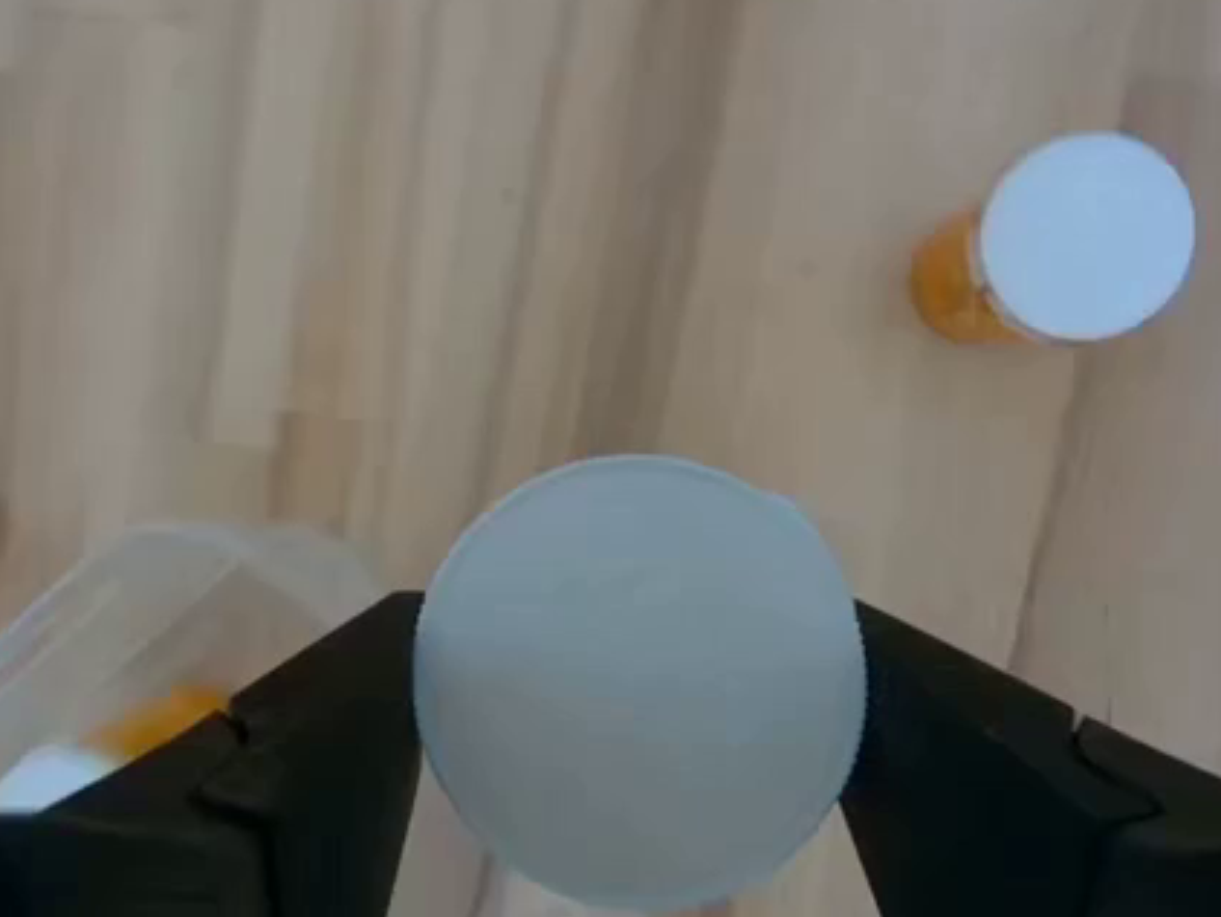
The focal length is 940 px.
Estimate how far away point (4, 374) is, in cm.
29.1
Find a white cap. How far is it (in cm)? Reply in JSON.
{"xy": [1092, 221], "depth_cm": 20.2}
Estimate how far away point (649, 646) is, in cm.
8.9
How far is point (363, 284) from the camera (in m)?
0.280
